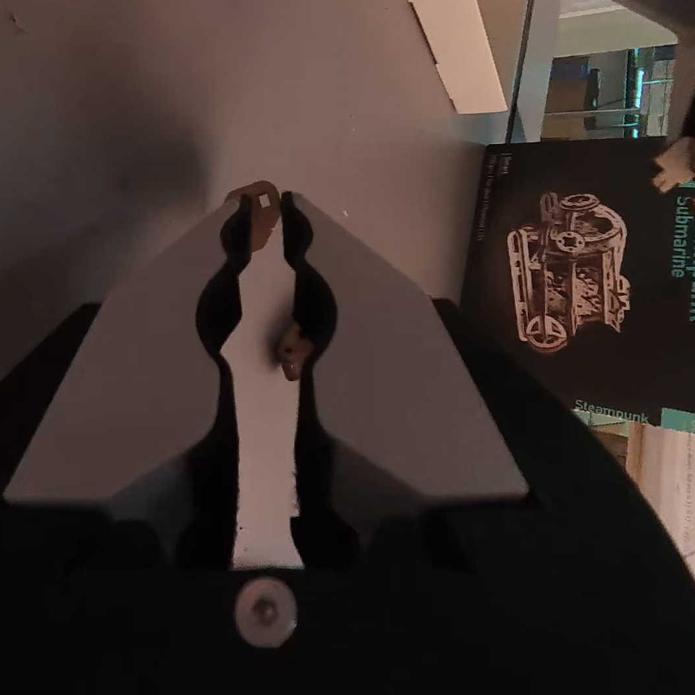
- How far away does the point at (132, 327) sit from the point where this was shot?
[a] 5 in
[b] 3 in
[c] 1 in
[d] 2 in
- b
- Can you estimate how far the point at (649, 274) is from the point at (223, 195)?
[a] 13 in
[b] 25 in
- a
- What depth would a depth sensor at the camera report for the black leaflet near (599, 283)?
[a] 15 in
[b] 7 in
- a
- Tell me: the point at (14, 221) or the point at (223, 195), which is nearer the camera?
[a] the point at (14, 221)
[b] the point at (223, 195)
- a
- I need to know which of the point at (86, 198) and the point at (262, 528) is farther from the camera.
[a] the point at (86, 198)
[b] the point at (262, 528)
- b
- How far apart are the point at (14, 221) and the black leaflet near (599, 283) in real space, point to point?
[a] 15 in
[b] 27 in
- a
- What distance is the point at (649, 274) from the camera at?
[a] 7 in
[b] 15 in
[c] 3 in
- b
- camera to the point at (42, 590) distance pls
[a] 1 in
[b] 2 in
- b
